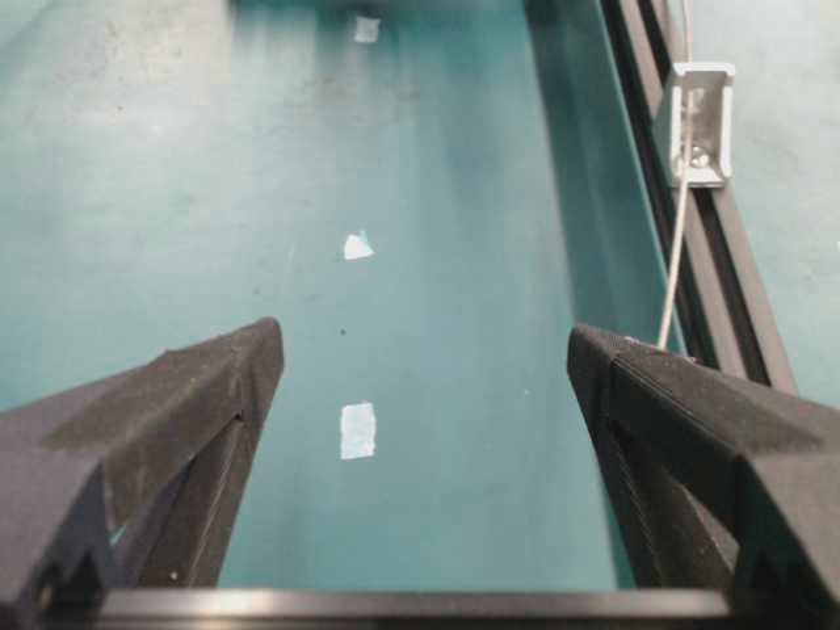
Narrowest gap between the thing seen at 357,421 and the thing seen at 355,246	2.3 inches
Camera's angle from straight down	36°
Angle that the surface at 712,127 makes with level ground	80°
